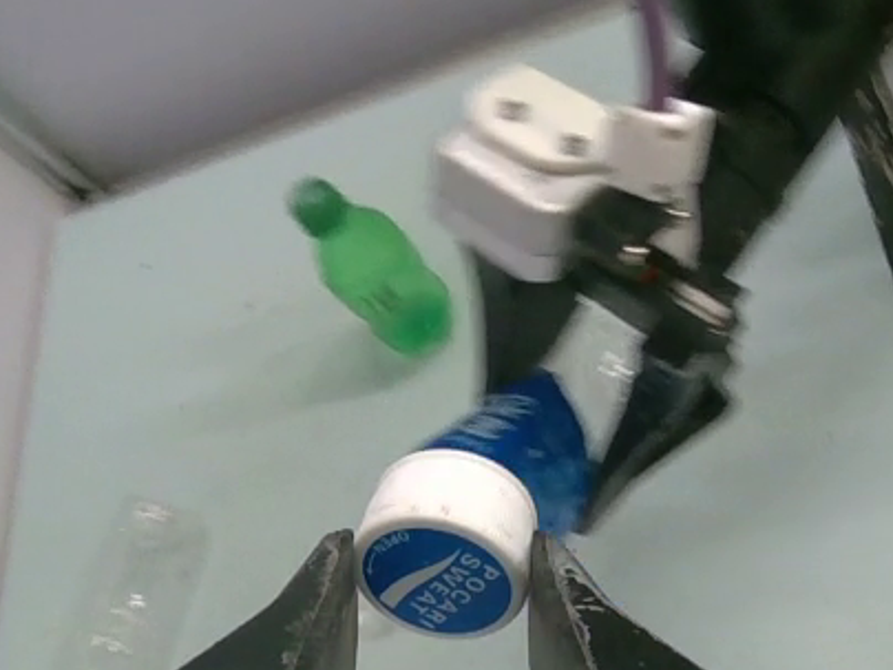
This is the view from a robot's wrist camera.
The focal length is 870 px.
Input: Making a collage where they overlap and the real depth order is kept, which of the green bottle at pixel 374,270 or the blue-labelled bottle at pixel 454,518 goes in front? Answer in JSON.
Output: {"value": "the blue-labelled bottle"}
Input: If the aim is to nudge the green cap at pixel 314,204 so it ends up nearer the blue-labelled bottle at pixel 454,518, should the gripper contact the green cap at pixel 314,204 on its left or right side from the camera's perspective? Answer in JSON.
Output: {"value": "left"}
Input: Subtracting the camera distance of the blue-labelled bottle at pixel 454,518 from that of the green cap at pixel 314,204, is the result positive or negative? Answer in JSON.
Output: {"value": "positive"}
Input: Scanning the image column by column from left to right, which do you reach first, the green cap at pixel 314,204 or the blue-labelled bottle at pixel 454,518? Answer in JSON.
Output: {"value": "the green cap"}
